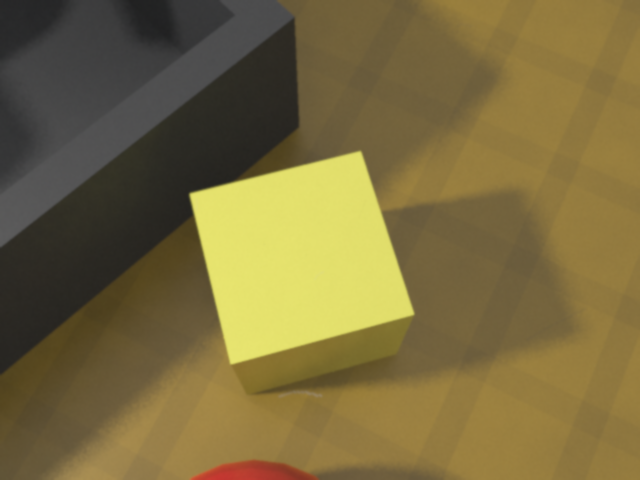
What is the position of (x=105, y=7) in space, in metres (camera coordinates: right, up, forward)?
(-0.094, 0.102, 0.343)

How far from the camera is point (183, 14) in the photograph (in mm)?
298

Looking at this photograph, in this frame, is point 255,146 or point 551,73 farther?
point 551,73

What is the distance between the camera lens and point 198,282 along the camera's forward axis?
0.303 m

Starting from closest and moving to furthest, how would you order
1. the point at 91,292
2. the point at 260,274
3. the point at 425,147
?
the point at 260,274, the point at 91,292, the point at 425,147

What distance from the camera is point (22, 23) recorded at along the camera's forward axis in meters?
0.340

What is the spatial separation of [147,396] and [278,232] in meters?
0.087

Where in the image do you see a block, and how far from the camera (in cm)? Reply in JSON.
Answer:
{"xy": [302, 272], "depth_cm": 24.4}

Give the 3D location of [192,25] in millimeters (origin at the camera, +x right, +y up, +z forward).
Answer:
(-49, 82, 298)

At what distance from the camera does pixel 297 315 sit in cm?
24.0

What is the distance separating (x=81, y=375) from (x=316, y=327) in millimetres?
105

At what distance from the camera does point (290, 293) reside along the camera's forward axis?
24.2 centimetres

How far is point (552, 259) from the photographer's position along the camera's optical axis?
307 mm

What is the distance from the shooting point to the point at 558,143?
32.5cm

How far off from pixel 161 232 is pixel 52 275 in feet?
0.166

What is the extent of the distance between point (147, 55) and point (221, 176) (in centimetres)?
7.1

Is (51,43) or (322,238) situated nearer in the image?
(322,238)

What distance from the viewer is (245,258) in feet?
0.807
